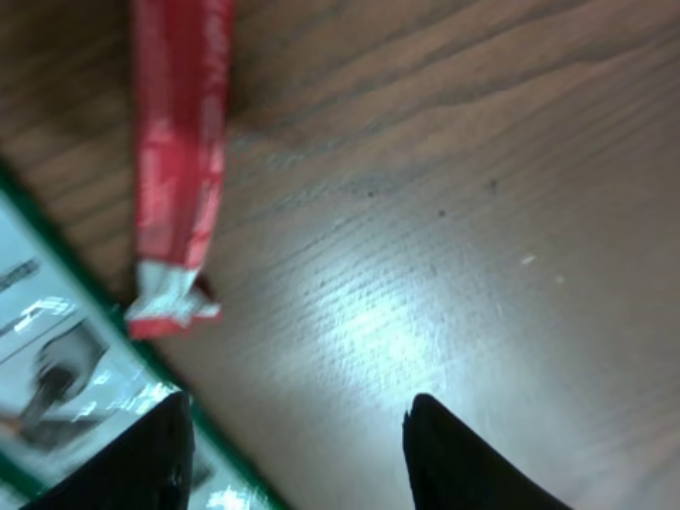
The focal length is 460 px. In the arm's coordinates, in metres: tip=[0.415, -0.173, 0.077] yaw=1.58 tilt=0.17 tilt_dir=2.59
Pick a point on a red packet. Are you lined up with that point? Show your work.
Red packet: at (183, 27)
Going straight down, the gripper lands at: (272, 276)
Error right in the picture ~ -0.027 m
Error up in the picture ~ 0.085 m
Picture right, in the arm's axes = (cos(yaw), sin(yaw)) = (cos(1.58), sin(1.58)) = (-0.009, 1.000)
Picture up, in the arm's axes = (-sin(yaw), cos(yaw)) = (-1.000, -0.009)
Move = error right * picture right + error up * picture up = -0.027 * (-0.009, 1.000) + 0.085 * (-1.000, -0.009) = (-0.085, -0.028) m
Target = tip + move = (0.415, -0.173) + (-0.085, -0.028) = (0.330, -0.201) m
Distance to move = sqrt((-0.085)**2 + (-0.028)**2) = 0.089 m
Lined up (within 0.02 m)? 0.089 >= 0.02, so no
